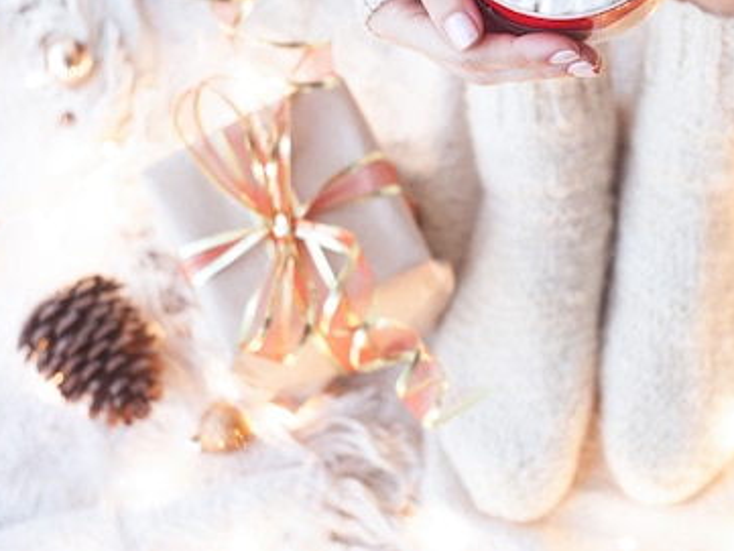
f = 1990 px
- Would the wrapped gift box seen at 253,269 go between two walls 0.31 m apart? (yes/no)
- Yes.
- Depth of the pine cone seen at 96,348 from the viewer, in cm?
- Around 118.3 cm.
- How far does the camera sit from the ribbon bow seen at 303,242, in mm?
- The depth is 1141 mm.
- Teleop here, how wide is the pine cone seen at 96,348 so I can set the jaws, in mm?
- Maybe 65 mm.
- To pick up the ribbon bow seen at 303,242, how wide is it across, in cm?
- 12.8 cm, roughly.
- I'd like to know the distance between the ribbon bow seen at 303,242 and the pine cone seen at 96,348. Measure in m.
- I'd say 0.149 m.
